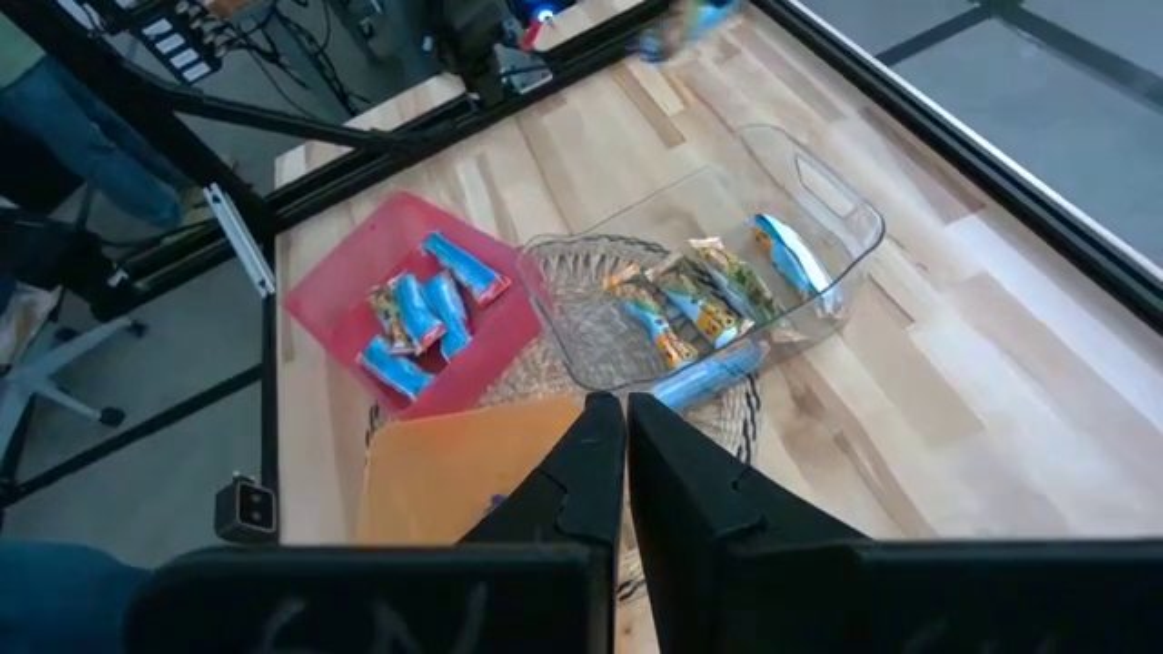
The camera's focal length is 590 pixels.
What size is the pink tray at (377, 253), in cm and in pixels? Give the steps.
Physical size ≈ 20.1 cm
Opposite edges: (354, 373), (494, 238)
Size in the image = √((494 − 354)² + (373 − 238)²) = 194 px
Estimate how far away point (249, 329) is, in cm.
204.1
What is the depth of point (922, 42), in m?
1.832
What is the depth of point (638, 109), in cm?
72.9
